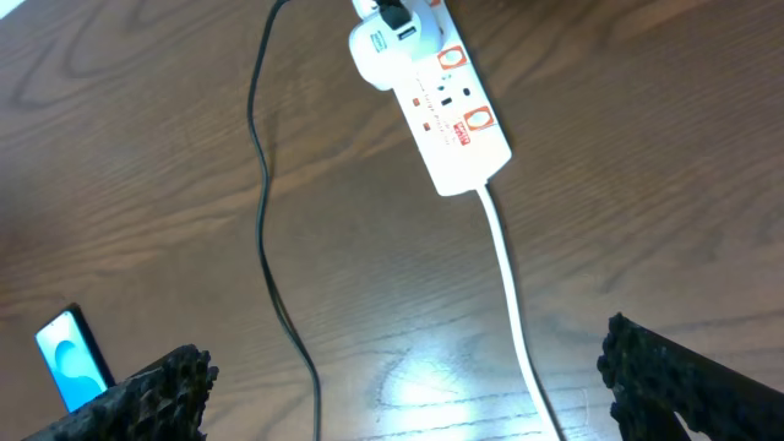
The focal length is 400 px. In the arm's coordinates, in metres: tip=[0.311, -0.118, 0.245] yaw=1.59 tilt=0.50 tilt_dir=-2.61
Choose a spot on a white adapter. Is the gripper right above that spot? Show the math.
White adapter: at (412, 60)
Where the gripper would land: (467, 261)
Gap right in the image ~ -0.036 m
Gap up in the image ~ 0.154 m
Image right, in the arm's axes = (cos(yaw), sin(yaw)) = (cos(1.59), sin(1.59)) = (-0.019, 1.000)
Image up, in the arm's axes = (-sin(yaw), cos(yaw)) = (-1.000, -0.019)
Move = gap right * image right + gap up * image up = -0.036 * (-0.019, 1.000) + 0.154 * (-1.000, -0.019) = (-0.153, -0.039) m
New position = tip + move = (0.311, -0.118) + (-0.153, -0.039) = (0.158, -0.157) m
Distance to move = sqrt((-0.153)**2 + (-0.039)**2) = 0.158 m
Lined up (within 0.02 m)? 0.158 >= 0.02, so no
